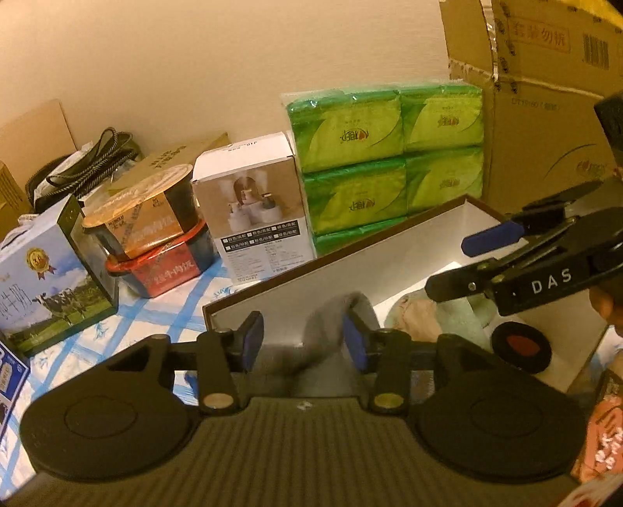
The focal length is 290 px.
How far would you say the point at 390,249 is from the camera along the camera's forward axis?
0.312 metres

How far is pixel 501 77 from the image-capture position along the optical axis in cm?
25.0

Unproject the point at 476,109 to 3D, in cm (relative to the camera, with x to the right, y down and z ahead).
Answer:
(22.8, -18.0, 30.2)

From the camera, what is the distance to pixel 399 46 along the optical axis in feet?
2.163

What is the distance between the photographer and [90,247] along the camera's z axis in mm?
407

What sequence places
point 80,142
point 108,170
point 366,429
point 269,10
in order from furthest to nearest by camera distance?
point 80,142, point 108,170, point 269,10, point 366,429

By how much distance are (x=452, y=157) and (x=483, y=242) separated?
7.05 inches

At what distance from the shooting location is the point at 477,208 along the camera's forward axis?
31.6 centimetres

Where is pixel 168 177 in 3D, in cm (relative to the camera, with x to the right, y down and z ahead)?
(-20.7, -10.6, 40.5)

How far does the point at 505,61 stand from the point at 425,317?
0.322 m

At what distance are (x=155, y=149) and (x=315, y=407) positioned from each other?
122.3cm

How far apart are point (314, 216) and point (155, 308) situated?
301 millimetres

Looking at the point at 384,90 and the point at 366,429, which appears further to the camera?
the point at 384,90

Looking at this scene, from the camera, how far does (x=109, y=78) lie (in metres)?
0.843

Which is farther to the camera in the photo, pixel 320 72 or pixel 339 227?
pixel 320 72

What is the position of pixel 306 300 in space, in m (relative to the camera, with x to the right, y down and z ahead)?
(0.003, 0.055, 0.298)

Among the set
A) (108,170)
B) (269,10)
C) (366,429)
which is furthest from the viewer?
(108,170)

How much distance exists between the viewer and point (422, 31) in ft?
1.998

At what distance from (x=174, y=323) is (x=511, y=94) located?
1.857ft

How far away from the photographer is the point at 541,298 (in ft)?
0.312

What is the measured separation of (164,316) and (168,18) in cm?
96.2

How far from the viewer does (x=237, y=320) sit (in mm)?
274

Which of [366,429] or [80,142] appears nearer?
[366,429]
